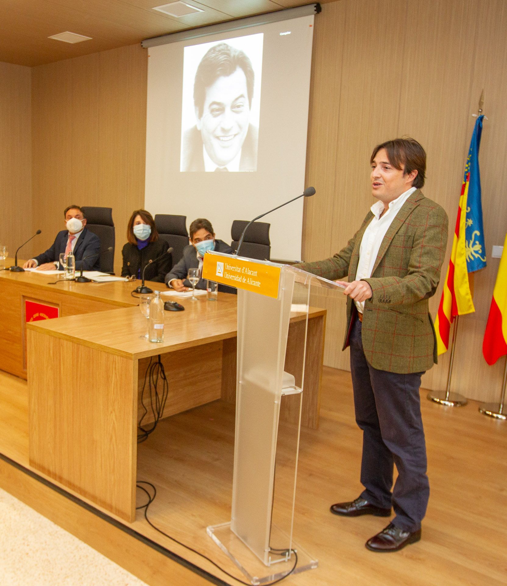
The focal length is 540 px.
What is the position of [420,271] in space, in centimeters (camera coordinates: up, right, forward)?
(7, 52, 168)

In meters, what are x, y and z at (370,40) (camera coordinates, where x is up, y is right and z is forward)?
(1.90, 0.88, 4.07)

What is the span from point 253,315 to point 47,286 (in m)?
2.17

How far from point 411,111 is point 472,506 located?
9.02ft

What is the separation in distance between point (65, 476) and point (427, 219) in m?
1.72

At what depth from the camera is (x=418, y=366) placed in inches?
71.7

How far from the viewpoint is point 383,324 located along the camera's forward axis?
1.82 meters

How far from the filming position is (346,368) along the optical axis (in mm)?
4426

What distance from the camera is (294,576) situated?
174cm

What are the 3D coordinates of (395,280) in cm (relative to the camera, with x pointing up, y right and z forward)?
(4, 43, 162)

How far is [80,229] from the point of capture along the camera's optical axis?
14.6 feet

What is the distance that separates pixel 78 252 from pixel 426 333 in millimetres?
3307

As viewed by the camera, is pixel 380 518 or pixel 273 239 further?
pixel 273 239

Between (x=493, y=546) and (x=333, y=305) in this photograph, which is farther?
(x=333, y=305)

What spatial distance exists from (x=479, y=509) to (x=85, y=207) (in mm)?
4389

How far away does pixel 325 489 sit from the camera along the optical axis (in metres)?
2.35

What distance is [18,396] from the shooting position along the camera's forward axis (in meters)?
3.32

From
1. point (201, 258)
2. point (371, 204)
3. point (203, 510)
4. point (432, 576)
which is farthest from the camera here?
point (371, 204)

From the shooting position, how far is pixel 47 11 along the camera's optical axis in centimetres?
487

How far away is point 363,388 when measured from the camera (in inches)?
79.7

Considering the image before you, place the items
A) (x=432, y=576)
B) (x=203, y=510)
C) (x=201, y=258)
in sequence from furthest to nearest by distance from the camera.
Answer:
(x=201, y=258), (x=203, y=510), (x=432, y=576)

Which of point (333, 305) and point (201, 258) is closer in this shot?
point (201, 258)

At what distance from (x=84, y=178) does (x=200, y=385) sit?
4042 millimetres
